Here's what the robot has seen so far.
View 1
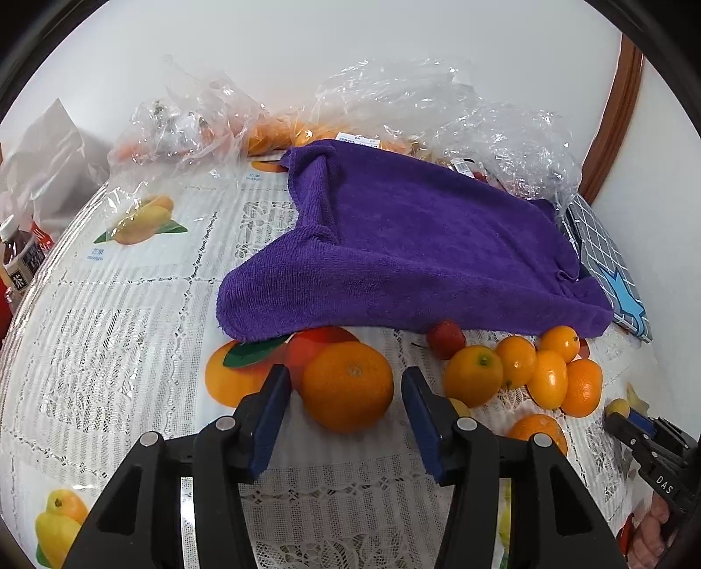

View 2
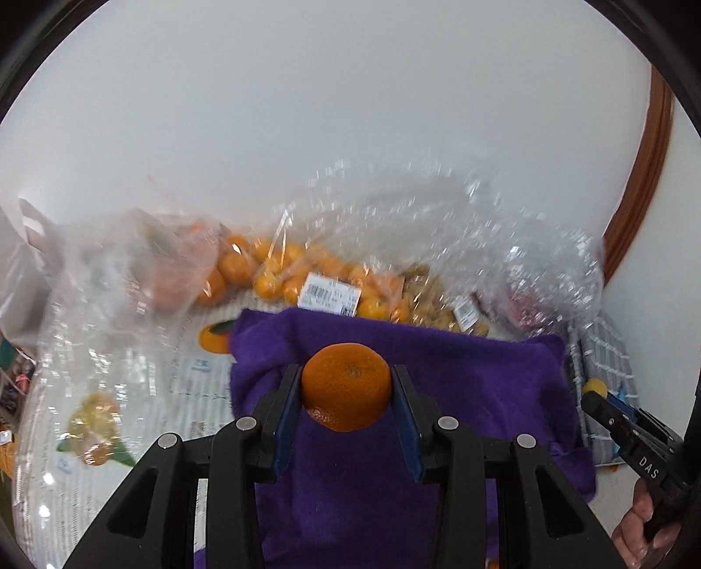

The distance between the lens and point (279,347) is 19.1 centimetres.
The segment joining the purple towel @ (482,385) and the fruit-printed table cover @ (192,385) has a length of 27.9 centimetres.
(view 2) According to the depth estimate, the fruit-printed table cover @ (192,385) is 18.8 centimetres from the camera.
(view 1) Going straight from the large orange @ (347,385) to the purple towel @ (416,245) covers 14.9 centimetres.
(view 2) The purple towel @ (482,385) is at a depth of 25.2 centimetres.
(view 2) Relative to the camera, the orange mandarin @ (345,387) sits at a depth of 10.2 centimetres.
